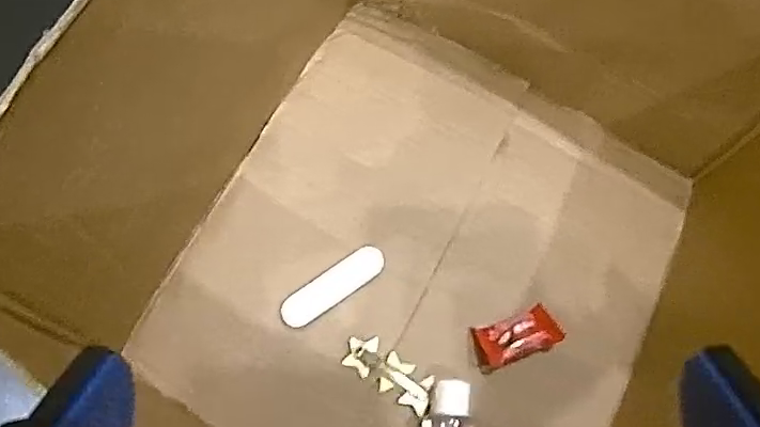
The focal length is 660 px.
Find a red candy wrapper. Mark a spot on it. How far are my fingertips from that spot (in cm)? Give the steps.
Where the fingertips would meet: pixel (405, 332), depth ≈ 13.1 cm
Red candy wrapper: pixel (527, 333), depth ≈ 34.6 cm
Forward = object depth − fingertip depth = 34.6 − 13.1 = 21.5 cm
Right of the fingertips ≈ 6.6 cm
Down from the fingertips ≈ 5.9 cm
Distance = √(forward² + right² + down²) = √(21.5² + 6.6² + 5.9²) = 23.3 cm
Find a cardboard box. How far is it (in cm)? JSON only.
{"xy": [449, 20], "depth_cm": 41.8}
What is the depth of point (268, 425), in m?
0.325
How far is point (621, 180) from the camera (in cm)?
40.6
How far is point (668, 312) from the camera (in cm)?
35.0
